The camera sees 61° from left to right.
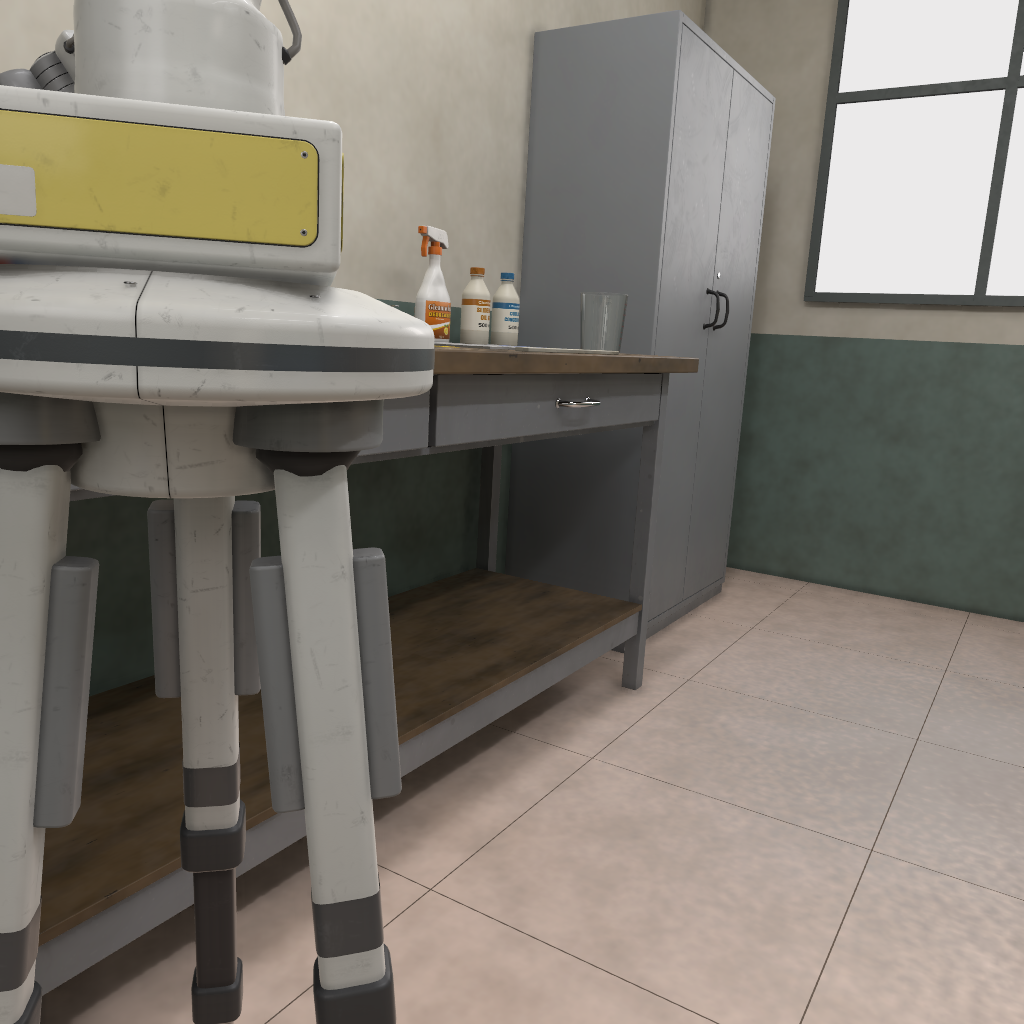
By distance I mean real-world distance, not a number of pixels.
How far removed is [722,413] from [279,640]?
2.700 m

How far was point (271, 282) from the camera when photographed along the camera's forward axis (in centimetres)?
50.1

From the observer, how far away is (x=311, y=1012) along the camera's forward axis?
1198 millimetres

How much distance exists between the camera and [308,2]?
6.009 ft

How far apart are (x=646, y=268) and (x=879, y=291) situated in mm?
1350

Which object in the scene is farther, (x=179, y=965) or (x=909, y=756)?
(x=909, y=756)

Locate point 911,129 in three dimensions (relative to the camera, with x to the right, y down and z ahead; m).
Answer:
(1.462, -1.399, 3.194)

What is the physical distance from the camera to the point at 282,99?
1.930 ft

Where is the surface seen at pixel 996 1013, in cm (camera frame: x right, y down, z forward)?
(70.3, 72.8, 126.7)

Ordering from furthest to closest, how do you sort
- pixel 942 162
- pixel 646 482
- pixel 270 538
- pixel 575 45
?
pixel 942 162, pixel 575 45, pixel 646 482, pixel 270 538

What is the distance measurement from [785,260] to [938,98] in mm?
741

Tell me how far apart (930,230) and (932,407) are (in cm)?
64.7

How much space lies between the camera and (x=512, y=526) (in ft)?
9.230

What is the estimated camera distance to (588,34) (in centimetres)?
245.2

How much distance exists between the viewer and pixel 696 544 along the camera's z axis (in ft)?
10.015

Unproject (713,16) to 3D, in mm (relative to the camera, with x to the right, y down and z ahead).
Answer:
(813, -1999, 3521)

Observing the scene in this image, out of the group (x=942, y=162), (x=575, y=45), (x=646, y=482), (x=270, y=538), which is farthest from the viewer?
(x=942, y=162)

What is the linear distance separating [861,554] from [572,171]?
1.940 m

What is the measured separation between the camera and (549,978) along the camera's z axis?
128.7 cm

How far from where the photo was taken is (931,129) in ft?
10.367

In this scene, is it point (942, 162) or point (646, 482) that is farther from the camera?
point (942, 162)

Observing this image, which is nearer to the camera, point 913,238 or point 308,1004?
point 308,1004

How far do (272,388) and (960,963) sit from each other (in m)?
1.451
